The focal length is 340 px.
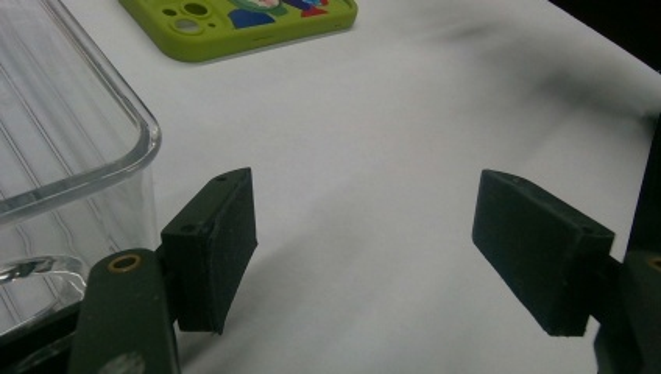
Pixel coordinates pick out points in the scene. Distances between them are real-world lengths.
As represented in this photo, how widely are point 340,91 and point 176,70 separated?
94mm

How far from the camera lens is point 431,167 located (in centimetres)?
19.9

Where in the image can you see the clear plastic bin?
[70,147]

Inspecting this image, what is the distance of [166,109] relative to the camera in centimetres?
16.2

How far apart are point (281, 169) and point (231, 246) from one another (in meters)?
0.09

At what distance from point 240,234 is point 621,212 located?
10.83 inches

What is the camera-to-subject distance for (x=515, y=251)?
79 mm

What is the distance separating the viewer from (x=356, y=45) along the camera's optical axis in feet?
0.82

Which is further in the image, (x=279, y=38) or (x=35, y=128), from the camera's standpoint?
(x=279, y=38)

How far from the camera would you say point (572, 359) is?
156mm

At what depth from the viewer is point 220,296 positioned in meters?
0.07

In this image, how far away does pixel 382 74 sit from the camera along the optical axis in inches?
9.41

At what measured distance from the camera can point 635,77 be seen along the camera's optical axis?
1.316ft

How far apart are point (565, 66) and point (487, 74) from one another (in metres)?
0.13

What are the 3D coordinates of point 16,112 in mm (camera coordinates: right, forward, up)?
(-126, 135, 30)

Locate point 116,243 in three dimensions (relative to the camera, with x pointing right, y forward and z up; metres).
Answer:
(-0.075, 0.118, -0.020)

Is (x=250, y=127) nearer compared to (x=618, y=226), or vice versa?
(x=250, y=127)

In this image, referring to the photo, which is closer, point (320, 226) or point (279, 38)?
point (320, 226)
